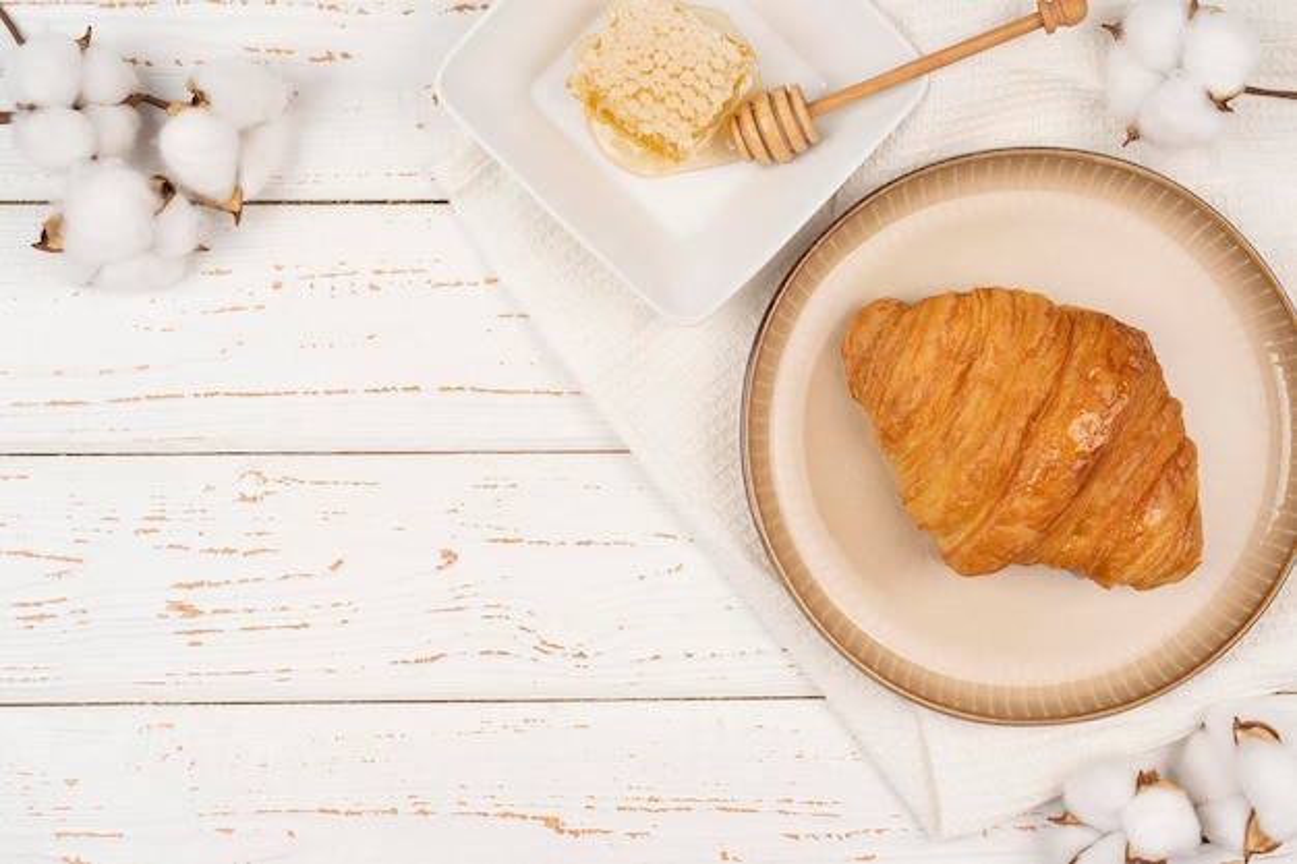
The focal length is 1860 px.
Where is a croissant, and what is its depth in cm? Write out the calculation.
Location: (1028, 434)
Edge pixels: (854, 322), (1198, 545)
Apparent size = √((1198 − 854)² + (545 − 322)²) = 410 px
True size ≈ 14.0 cm
Depth = focal length × true size / apparent size = 1860 × 14.0 / 410 = 63.5 cm
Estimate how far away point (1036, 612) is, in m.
0.669
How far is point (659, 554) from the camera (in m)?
0.705
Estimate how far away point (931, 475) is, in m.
0.639
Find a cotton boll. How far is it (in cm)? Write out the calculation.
Location: (243, 92)
Edge pixels: (193, 75), (286, 106)
Apparent size = √((286 − 193)² + (106 − 75)²) = 98 px
True size ≈ 3.5 cm
Depth = focal length × true size / apparent size = 1860 × 3.5 / 98 = 66.4 cm
